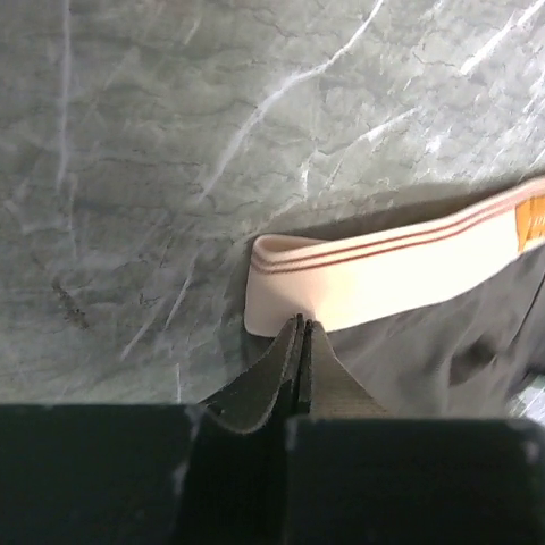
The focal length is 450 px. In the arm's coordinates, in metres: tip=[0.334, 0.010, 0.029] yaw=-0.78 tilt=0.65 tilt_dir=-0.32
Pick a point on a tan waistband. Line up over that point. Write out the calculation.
Tan waistband: pixel (346, 283)
Where the gripper would land: (290, 310)
Gap right in the image ≈ 0.023 m
Gap up in the image ≈ 0.004 m
Image right, in the arm's axes = (cos(yaw), sin(yaw)) = (cos(-0.78), sin(-0.78)) = (0.711, -0.703)
Image up, in the arm's axes = (-sin(yaw), cos(yaw)) = (0.703, 0.711)
Move = gap right × image right + gap up × image up = 0.023 × (0.711, -0.703) + 0.004 × (0.703, 0.711) = (0.019, -0.013) m
Goal = tip + move = (0.334, 0.010) + (0.019, -0.013) = (0.353, -0.003) m
Distance to move = √(0.019² + (-0.013)²) = 0.023 m
Already lined up (within 0.02 m)? 0.023 ≥ 0.02, so no
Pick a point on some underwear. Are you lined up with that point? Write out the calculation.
Underwear: pixel (437, 311)
Where the gripper would land: (290, 310)
Gap right in the image ≈ 0.085 m
Gap up in the image ≈ -0.042 m
Image right, in the arm's axes = (cos(yaw), sin(yaw)) = (cos(-0.78), sin(-0.78)) = (0.711, -0.703)
Image up, in the arm's axes = (-sin(yaw), cos(yaw)) = (0.703, 0.711)
Move = gap right × image right + gap up × image up = 0.085 × (0.711, -0.703) + (-0.042) × (0.703, 0.711) = (0.031, -0.090) m
Goal = tip + move = (0.334, 0.010) + (0.031, -0.090) = (0.365, -0.080) m
Distance to move = √(0.031² + (-0.090)²) = 0.095 m
Lined up (within 0.02 m)? 0.095 ≥ 0.02, so no
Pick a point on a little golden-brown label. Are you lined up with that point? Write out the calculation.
Little golden-brown label: pixel (538, 215)
Where the gripper would land: (290, 310)
Gap right in the image ≈ 0.139 m
Gap up in the image ≈ 0.001 m
Image right, in the arm's axes = (cos(yaw), sin(yaw)) = (cos(-0.78), sin(-0.78)) = (0.711, -0.703)
Image up, in the arm's axes = (-sin(yaw), cos(yaw)) = (0.703, 0.711)
Move = gap right × image right + gap up × image up = 0.139 × (0.711, -0.703) + 0.001 × (0.703, 0.711) = (0.100, -0.097) m
Goal = tip + move = (0.334, 0.010) + (0.100, -0.097) = (0.434, -0.087) m
Distance to move = √(0.100² + (-0.097)²) = 0.139 m
Lined up (within 0.02 m)? 0.139 ≥ 0.02, so no
